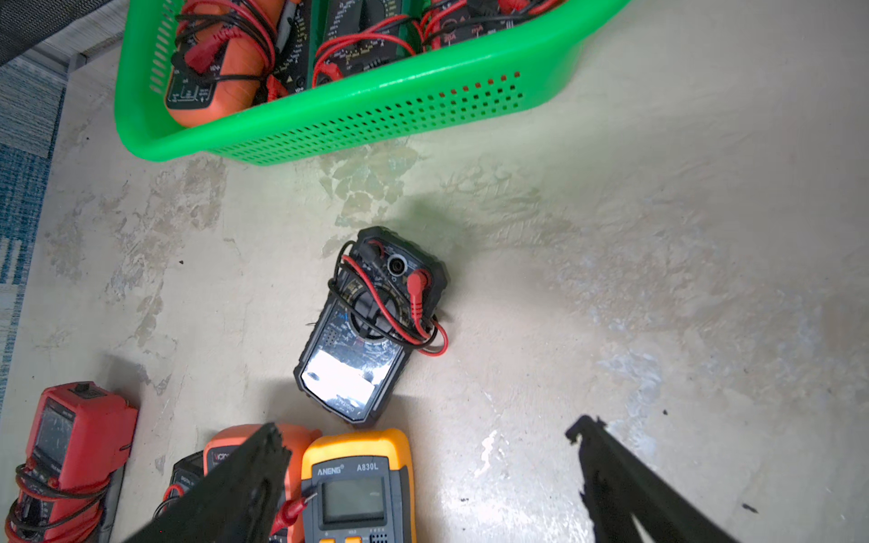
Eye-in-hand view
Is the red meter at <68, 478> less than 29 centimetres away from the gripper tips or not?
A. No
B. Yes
A.
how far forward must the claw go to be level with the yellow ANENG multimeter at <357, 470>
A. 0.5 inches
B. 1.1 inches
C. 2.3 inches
C.
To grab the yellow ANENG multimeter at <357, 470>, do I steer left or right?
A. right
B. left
B.
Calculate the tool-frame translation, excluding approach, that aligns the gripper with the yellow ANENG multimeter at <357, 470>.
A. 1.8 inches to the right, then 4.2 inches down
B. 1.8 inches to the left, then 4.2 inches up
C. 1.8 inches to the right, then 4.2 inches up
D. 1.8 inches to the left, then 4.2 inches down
D.
